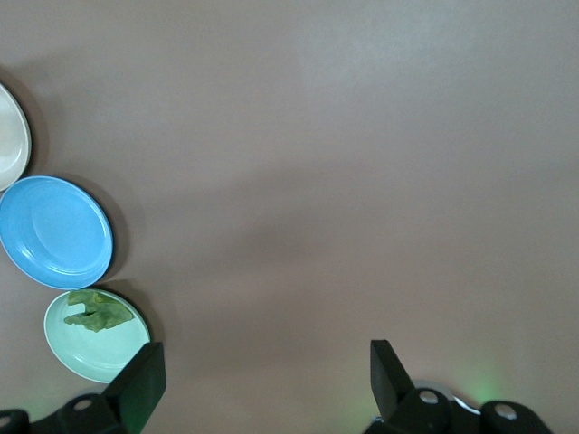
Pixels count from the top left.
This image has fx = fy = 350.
Prompt: Depth reading at the lettuce at (100, 311)?
A. 61.0 centimetres
B. 32.3 centimetres
Response: A

Prompt: Identify whichever of the spot at pixel (230, 204) and the spot at pixel (197, 372) lies farther from the camera.
A. the spot at pixel (197, 372)
B. the spot at pixel (230, 204)
Response: A

Prompt: Depth of the spot at pixel (356, 312) from the viewer?
A. 28.5 centimetres
B. 14.1 centimetres
C. 57.6 centimetres
Response: C

